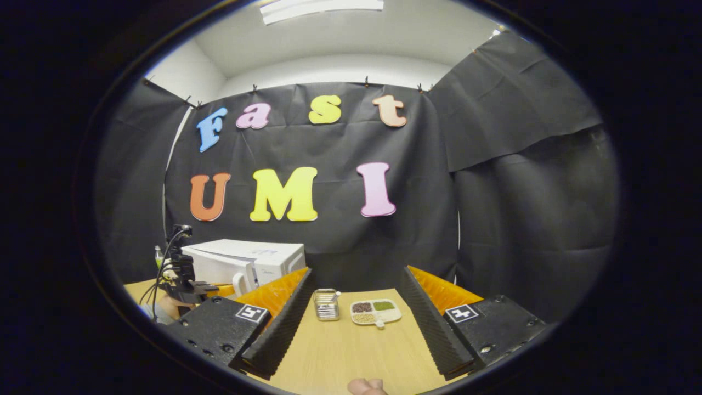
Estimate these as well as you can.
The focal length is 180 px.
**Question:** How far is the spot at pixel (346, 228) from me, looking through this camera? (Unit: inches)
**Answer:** About 31.0 inches from the camera.

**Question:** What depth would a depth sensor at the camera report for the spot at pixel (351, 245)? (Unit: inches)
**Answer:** Looks like 30.5 inches.

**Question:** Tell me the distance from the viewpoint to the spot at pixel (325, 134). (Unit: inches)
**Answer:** 33.9 inches from the camera.

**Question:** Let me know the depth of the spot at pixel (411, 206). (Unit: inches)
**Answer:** Its depth is about 32.6 inches.

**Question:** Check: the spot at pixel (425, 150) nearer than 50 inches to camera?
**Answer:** yes

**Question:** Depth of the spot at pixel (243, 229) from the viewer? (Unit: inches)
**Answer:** It's 30.1 inches away.

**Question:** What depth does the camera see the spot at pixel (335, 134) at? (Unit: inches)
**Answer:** Roughly 34.3 inches.

